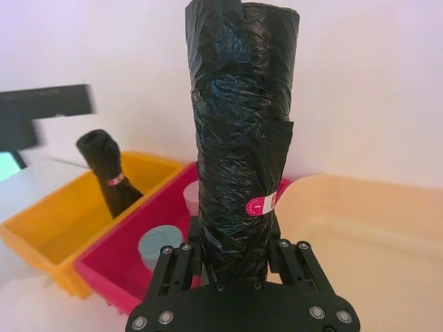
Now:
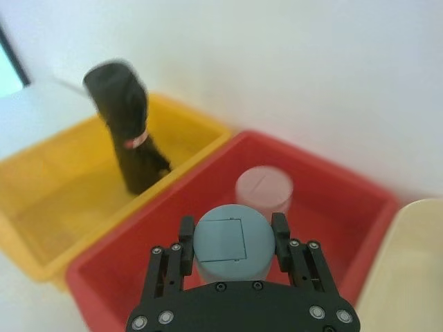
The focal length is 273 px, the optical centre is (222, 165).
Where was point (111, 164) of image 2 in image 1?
[101, 208]
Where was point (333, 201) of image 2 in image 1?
hidden
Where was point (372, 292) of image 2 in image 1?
hidden
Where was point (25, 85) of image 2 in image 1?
[22, 168]
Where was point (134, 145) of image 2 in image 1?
[114, 183]
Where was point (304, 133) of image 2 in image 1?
hidden
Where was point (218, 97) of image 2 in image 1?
[172, 144]
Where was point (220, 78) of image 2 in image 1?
[170, 130]
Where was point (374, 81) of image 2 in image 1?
hidden
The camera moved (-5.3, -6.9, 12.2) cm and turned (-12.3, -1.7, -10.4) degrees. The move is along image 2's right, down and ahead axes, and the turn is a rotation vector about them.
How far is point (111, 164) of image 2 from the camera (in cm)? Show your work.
Same point in image 1: (101, 208)
Lens distortion: small
With the camera's turn undone = (101, 208) rotated by (12.3, 1.7, 10.4) degrees = (110, 128)
Disparity in y = 128 - 164 = -36 px
Pixels from centre = 128 - 165 = -37 px
Depth = (focal length * move down - pixels from centre * move ahead) / disparity = (273 * (-6.9) - (-37) * 12.2) / (-36) = (-1883.7 - (-451.4)) / (-36) = -1432.3 / (-36) = 39.8 cm
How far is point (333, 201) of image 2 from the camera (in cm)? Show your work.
Same point in image 1: hidden, so can't triangulate
Estimated depth ~ 29.2 cm
